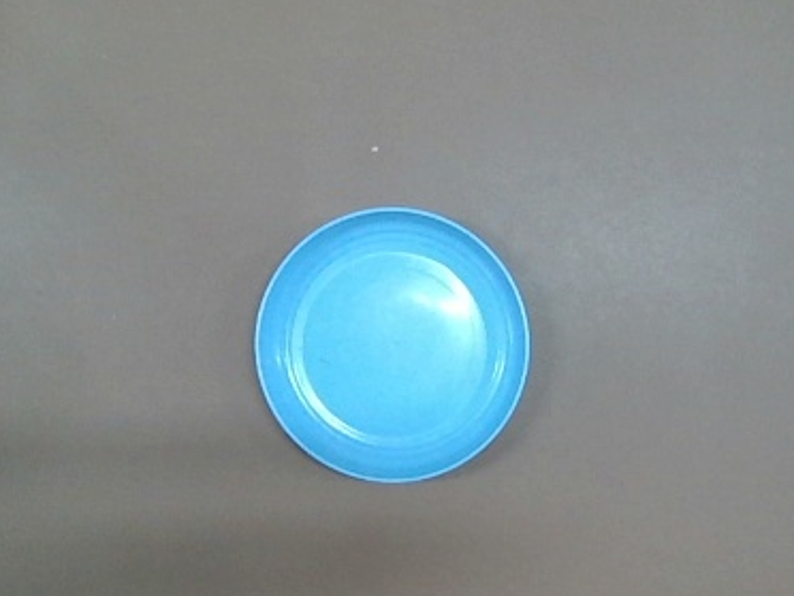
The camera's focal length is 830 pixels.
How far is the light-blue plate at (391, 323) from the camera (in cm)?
60.5
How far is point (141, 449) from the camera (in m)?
0.622
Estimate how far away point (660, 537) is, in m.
0.626
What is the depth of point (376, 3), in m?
0.598
